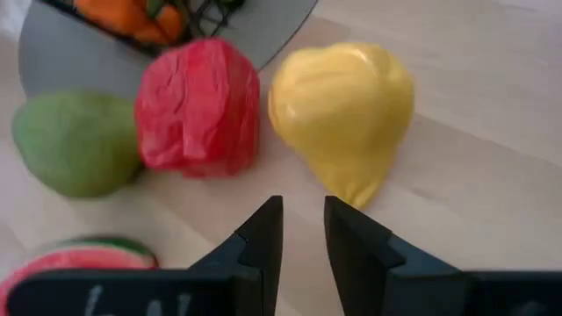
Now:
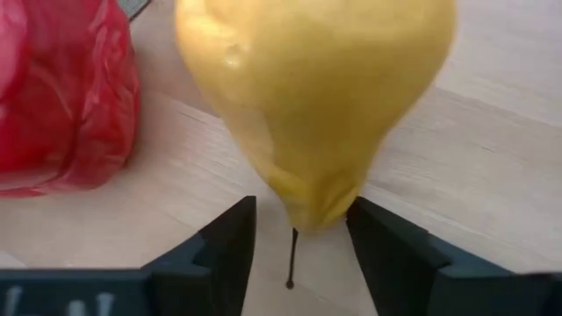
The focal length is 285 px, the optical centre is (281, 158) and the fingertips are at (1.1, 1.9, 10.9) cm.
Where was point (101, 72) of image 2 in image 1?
[248, 110]
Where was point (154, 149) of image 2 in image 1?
[264, 156]
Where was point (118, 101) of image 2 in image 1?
[253, 126]
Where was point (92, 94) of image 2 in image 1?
[244, 122]
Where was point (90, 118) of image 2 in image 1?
[241, 135]
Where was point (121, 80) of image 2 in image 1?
[254, 114]
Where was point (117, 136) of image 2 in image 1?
[250, 146]
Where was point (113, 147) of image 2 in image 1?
[247, 153]
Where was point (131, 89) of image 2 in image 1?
[256, 120]
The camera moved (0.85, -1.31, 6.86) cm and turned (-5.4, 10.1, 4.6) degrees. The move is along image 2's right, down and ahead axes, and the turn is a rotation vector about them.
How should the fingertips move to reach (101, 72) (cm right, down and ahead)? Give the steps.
Match in image 1: (248, 110)
Lens distortion: small
With the camera's turn undone = (248, 110) rotated by (5.4, -10.1, -4.6) degrees = (189, 84)
Disparity in x = 189 - 101 = 88 px
Pixels from centre = 189 - 281 = -92 px
Depth = (focal length * move right - pixels from centre * move ahead) / disparity = (285 * 0.85 - (-92) * 6.86) / 88 = (242.25 - (-631.12)) / 88 = 873.37 / 88 = 9.9 cm
Right of the camera = (x - centre x) * depth / focal length = (101 - 281) * 9.9 / 285 = -6.3 cm
Down from the camera = (y - centre y) * depth / focal length = (72 - 158) * 9.9 / 285 = -3.0 cm
From the fingertips = (right, down, depth) - fingertips = (-6.3, -3.0, 9.9) - (1.1, 1.9, 10.9) = (-7.4, -4.9, -1.0) cm
Between the fingers? no
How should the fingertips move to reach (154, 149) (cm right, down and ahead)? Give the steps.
Match in image 1: (264, 156)
Lens distortion: small
With the camera's turn undone = (264, 156) rotated by (5.4, -10.1, -4.6) degrees = (211, 132)
Disparity in x = 211 - 154 = 57 px
Pixels from centre = 211 - 281 = -70 px
Depth = (focal length * move right - pixels from centre * move ahead) / disparity = (285 * 0.85 - (-70) * 6.86) / 57 = (242.25 - (-480.2)) / 57 = 722.45 / 57 = 12.7 cm
Right of the camera = (x - centre x) * depth / focal length = (154 - 281) * 12.7 / 285 = -5.7 cm
Down from the camera = (y - centre y) * depth / focal length = (149 - 158) * 12.7 / 285 = -0.4 cm
From the fingertips = (right, down, depth) - fingertips = (-5.7, -0.4, 12.7) - (1.1, 1.9, 10.9) = (-6.8, -2.3, 1.8) cm
Between the fingers? no
